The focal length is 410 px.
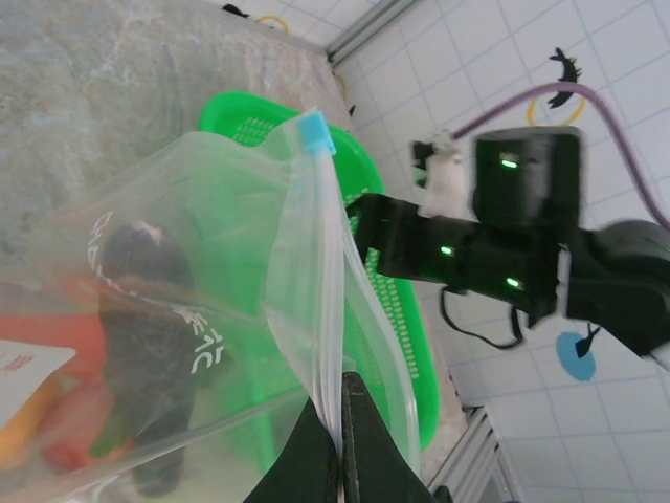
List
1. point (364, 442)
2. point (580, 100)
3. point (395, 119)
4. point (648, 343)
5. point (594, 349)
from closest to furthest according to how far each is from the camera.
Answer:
point (364, 442), point (648, 343), point (580, 100), point (594, 349), point (395, 119)

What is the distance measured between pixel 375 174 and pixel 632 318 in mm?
350

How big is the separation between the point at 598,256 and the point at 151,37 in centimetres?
49.0

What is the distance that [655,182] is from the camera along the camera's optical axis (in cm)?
56.5

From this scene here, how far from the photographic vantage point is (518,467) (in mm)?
743

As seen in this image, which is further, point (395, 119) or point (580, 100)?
point (395, 119)

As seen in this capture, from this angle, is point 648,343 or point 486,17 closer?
point 648,343

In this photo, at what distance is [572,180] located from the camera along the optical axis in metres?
0.253

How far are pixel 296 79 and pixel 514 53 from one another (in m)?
0.345

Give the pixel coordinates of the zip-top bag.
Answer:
(199, 210)

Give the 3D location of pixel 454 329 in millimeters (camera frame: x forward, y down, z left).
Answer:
(769, 142, -227)

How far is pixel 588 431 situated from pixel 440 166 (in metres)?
0.580

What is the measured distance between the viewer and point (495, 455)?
0.736m

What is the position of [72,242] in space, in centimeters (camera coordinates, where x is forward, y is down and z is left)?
(33.0, -0.9, 21.2)

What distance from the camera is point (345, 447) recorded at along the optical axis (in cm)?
6.6

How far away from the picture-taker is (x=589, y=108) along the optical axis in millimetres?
595

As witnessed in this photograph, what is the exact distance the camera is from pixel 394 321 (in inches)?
19.70

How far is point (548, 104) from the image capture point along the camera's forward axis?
624 mm
